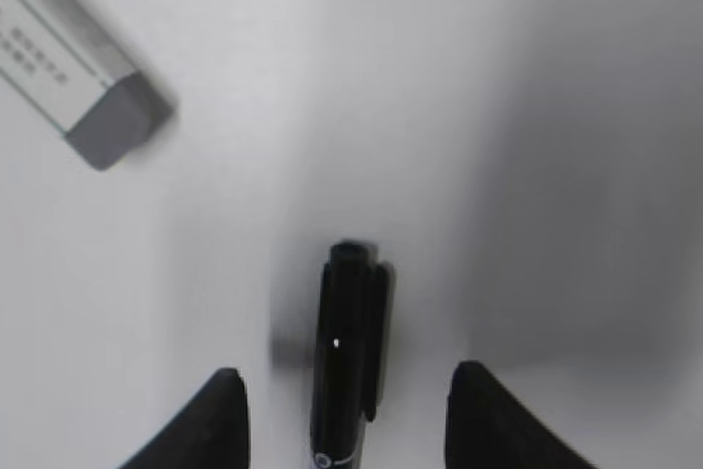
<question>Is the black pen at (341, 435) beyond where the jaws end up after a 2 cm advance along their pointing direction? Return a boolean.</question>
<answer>false</answer>
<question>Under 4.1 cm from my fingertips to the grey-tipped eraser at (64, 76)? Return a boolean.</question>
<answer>false</answer>
